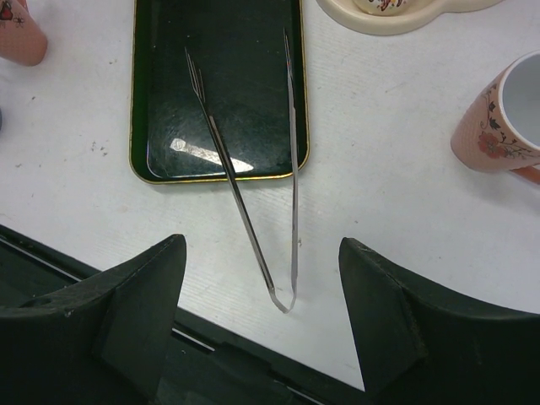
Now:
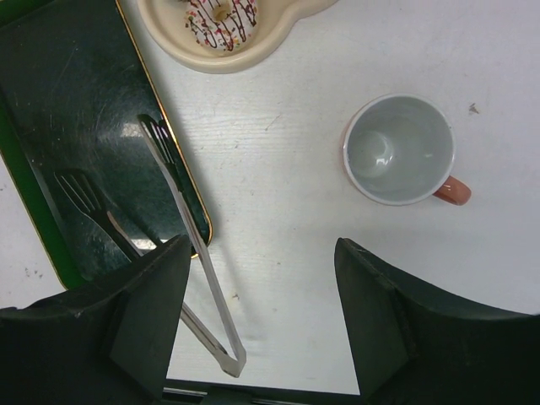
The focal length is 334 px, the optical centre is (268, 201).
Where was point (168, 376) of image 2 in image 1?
[187, 308]
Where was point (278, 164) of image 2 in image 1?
[387, 125]
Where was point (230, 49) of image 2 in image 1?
[383, 8]
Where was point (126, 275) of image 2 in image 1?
on the gripper
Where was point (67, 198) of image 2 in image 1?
[170, 88]
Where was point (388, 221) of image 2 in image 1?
[482, 216]
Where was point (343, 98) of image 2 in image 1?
[467, 88]
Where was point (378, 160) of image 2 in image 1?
hidden
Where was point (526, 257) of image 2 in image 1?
out of view
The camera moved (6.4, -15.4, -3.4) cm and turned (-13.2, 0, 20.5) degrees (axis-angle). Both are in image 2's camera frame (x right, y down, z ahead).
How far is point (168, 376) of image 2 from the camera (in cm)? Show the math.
In image 1: (187, 308)
Lens distortion: small
Corrected for the turn = (187, 308) rotated by (13.2, 0, -20.5) degrees = (218, 249)
Shift in y = 249 − 376 = -127 px
Pixels from centre = 249 − 201 = 48 px
Depth = (focal length × move down − pixels from centre × move ahead) / shift = (334 × (-15.4) − 48 × (-3.4)) / (-127) = (-5143.6 − (-163.2)) / (-127) = -4980.4 / (-127) = 39.2 cm
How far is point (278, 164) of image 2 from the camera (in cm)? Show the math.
In image 1: (387, 125)
Lens distortion: small
Corrected for the turn = (387, 125) rotated by (13.2, 0, -20.5) degrees = (347, -3)
Shift in y = -3 − 164 = -167 px
Pixels from centre = -3 − 201 = -204 px
Depth = (focal length × move down − pixels from centre × move ahead) / shift = (334 × (-15.4) − (-204) × (-3.4)) / (-167) = (-5143.6 − 693.6) / (-167) = -5837.2 / (-167) = 35.0 cm
